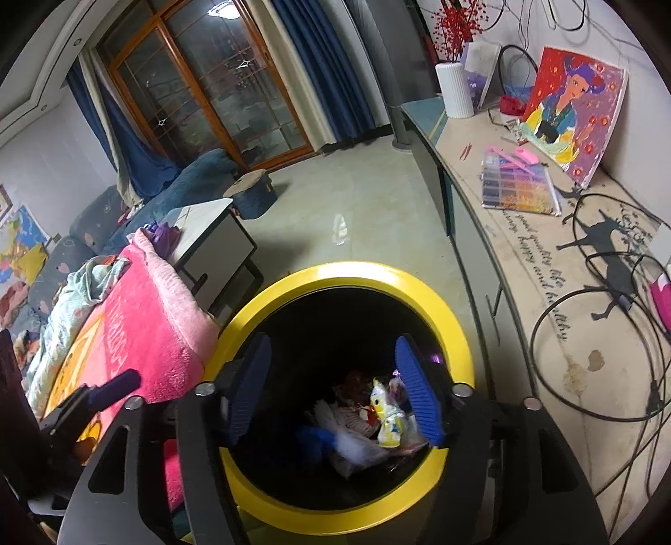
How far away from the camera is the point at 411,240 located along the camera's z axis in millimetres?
1018

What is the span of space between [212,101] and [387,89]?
5.580ft

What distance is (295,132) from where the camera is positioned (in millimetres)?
2124

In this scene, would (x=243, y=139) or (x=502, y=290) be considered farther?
(x=243, y=139)

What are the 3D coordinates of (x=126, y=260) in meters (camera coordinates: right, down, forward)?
(-0.536, -0.038, 0.509)

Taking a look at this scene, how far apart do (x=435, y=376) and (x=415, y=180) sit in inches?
54.74

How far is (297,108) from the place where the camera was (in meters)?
1.655

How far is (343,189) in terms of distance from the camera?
1503 mm

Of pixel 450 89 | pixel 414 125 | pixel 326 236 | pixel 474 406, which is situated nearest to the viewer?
pixel 474 406

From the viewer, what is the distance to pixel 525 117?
439 mm

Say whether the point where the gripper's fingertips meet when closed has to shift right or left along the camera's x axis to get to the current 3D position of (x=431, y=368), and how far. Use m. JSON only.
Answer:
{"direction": "right", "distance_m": 0.036}

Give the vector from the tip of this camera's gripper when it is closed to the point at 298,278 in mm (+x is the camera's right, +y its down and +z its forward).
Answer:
(-41, -32, 169)

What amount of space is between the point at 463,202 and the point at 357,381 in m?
0.375

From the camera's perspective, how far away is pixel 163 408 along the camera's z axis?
64 mm

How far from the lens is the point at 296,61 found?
1.343 metres

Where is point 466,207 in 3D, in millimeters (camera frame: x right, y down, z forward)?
(243, -124, 416)

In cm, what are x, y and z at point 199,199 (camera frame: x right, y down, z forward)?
(-102.3, -57.9, 172.5)

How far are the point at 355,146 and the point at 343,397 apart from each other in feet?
6.541

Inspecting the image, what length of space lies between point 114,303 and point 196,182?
1.657 m

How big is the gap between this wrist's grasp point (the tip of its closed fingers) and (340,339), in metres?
0.227

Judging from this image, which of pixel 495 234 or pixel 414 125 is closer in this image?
pixel 495 234

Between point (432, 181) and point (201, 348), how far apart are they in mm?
817

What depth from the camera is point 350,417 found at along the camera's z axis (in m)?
0.353

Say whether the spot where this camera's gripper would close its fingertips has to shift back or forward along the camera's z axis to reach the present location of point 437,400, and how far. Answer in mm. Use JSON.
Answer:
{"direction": "back", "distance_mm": 59}

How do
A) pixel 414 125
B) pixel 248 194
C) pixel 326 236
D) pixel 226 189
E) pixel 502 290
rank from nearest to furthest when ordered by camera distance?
pixel 502 290
pixel 414 125
pixel 326 236
pixel 248 194
pixel 226 189

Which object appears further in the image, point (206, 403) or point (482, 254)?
point (482, 254)

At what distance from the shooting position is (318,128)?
180.2 cm
